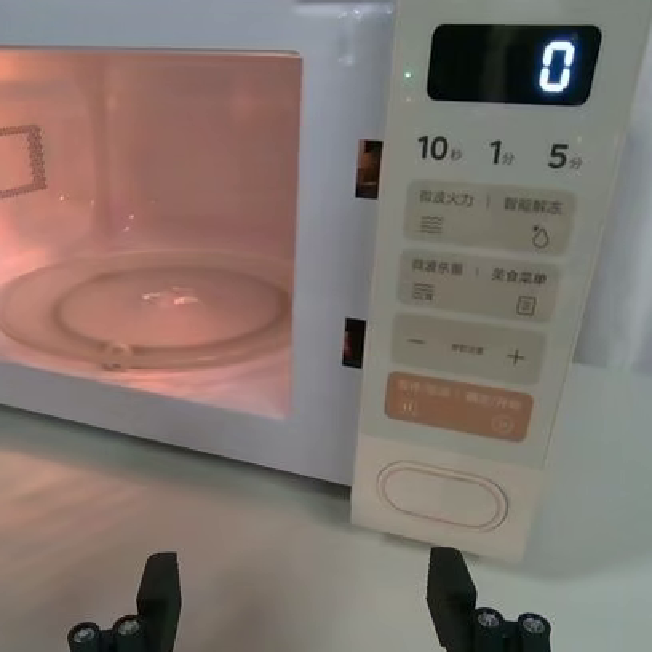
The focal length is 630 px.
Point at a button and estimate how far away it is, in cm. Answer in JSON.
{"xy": [457, 499], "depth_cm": 28.0}
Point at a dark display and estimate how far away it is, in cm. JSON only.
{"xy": [483, 61], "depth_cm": 21.0}
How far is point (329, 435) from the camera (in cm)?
31.6
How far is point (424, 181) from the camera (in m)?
0.232
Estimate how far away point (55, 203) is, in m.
0.563
